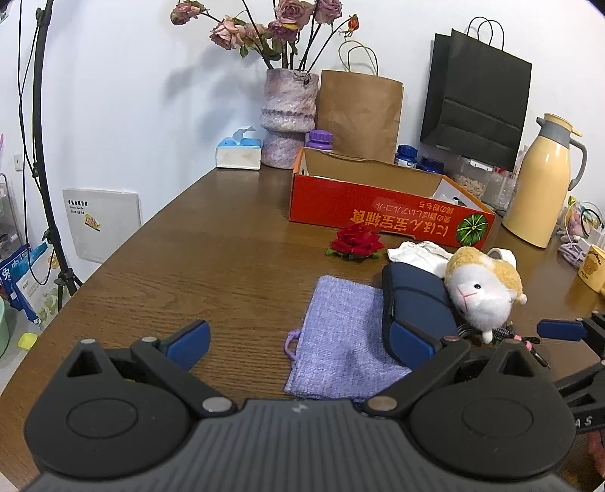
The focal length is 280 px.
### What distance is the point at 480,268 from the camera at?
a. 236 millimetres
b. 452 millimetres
a. 236 millimetres

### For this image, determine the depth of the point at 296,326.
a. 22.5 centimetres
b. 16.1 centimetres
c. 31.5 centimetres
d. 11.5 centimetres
a. 22.5 centimetres

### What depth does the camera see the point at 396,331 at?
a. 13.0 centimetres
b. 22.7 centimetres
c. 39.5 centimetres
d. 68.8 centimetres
a. 13.0 centimetres

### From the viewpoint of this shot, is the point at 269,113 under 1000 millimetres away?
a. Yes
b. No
a. Yes

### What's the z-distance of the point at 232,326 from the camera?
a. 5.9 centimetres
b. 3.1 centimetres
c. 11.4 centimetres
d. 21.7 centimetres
d. 21.7 centimetres

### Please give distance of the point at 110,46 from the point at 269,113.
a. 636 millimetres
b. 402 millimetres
a. 636 millimetres

